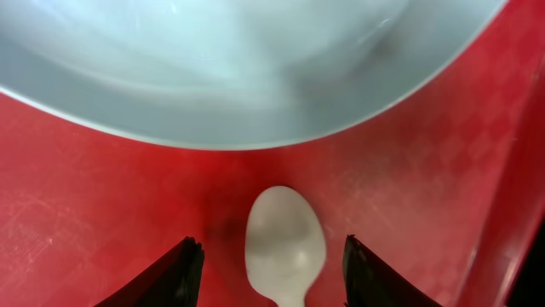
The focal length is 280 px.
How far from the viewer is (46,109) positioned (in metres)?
0.064

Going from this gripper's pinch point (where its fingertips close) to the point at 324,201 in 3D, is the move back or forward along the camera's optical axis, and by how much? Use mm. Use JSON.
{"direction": "forward", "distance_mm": 22}

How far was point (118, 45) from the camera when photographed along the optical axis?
76 millimetres

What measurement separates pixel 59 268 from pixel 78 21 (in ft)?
0.268

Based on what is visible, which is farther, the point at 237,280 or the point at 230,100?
the point at 237,280

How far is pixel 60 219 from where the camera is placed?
90 mm

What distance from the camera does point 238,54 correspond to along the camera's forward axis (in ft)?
0.280

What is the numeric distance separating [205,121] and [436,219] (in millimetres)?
126

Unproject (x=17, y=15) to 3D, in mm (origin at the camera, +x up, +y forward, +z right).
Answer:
(33, 66, -62)

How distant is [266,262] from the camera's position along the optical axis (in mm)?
108

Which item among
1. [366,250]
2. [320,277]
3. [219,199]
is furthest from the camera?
[320,277]

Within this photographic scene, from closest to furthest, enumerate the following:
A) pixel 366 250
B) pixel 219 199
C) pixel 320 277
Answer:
pixel 366 250
pixel 219 199
pixel 320 277

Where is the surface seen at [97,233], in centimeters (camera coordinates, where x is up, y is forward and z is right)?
(-2.7, 9.5, -6.1)

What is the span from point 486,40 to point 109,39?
0.140 meters

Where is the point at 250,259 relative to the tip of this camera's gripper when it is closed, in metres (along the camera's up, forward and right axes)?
(-0.007, 0.012, -0.008)

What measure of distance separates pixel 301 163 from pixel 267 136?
0.029 metres

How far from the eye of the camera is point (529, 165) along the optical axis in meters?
0.133

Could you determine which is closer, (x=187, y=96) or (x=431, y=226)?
(x=187, y=96)

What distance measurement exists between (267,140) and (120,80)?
0.145 ft

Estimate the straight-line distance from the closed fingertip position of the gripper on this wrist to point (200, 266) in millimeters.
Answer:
25

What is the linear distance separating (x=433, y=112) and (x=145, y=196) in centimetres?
12.0

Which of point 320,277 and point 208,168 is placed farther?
point 320,277

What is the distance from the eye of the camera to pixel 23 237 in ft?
0.292

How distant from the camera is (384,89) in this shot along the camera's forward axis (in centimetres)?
8.8

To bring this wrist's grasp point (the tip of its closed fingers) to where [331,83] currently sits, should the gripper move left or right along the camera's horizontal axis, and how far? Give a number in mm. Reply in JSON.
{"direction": "right", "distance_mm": 20}

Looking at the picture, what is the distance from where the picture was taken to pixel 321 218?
0.120 metres

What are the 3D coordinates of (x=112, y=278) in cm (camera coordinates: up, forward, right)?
(-4.6, 10.2, -6.0)
